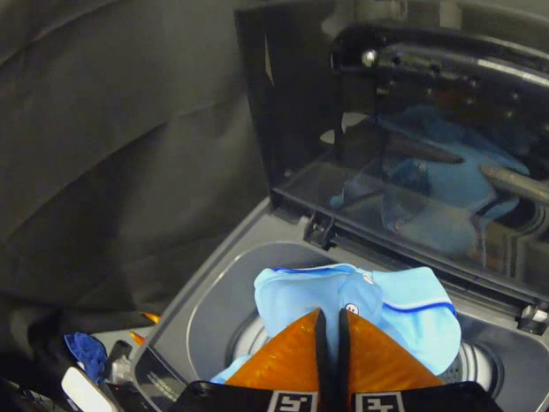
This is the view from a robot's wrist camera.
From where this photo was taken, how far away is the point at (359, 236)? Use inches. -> Around 9.9 in.
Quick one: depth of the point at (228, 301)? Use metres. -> 0.285 m from the camera.
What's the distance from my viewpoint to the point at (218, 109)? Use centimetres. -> It's 63.1 cm away.
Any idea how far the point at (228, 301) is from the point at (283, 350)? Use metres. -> Straight line: 0.191 m.
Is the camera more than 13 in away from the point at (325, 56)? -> No.
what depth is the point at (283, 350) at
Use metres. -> 0.106 m, roughly.
